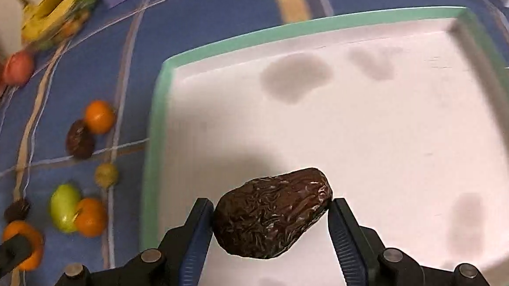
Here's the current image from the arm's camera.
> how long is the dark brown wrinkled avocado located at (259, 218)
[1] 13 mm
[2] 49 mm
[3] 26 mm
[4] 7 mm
2
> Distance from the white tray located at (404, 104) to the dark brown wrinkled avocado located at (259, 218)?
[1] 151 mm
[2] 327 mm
1
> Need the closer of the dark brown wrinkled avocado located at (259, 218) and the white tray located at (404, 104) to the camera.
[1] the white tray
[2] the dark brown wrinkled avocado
2
